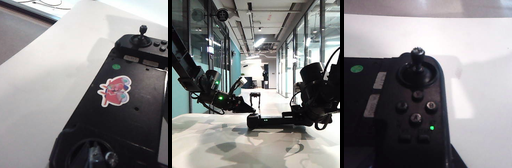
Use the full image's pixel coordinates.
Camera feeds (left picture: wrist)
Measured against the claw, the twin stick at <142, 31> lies right.
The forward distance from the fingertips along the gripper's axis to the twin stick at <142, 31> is 6.2 in.
